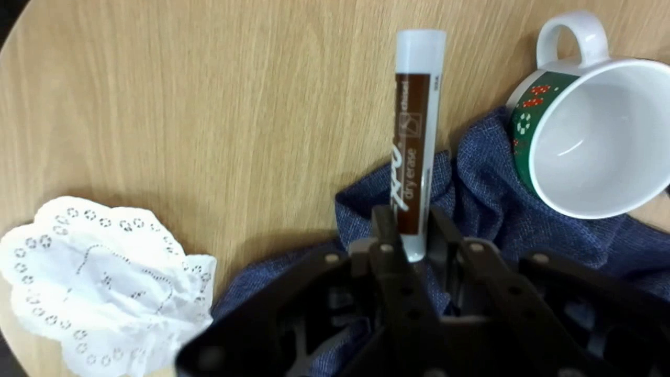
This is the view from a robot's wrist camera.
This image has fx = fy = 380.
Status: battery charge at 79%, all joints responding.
Of the spot at pixel (60, 19) and the spot at pixel (537, 286), which lies nearer to the camera?
The spot at pixel (537, 286) is closer to the camera.
Does the spot at pixel (516, 198) fall at a range of less than 70cm from the camera? (Y/N)
Y
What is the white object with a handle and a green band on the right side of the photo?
It is a mug.
Tell me the distance from the viewpoint to the spot at pixel (584, 103). In centimeters, please.
Maybe 33.8cm.
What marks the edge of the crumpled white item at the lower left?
Small flower-like cut-out holes
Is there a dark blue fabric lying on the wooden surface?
Yes, there is.
Which is closer to where the photo was taken from, the Expo dry-erase marker near (416, 120) or the mug near (601, 138)?
The Expo dry-erase marker, I think.
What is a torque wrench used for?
A torque wrench is used to tighten a bolt or nut to a set amount of turning force.
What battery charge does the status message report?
The battery charge is reported as 79%.
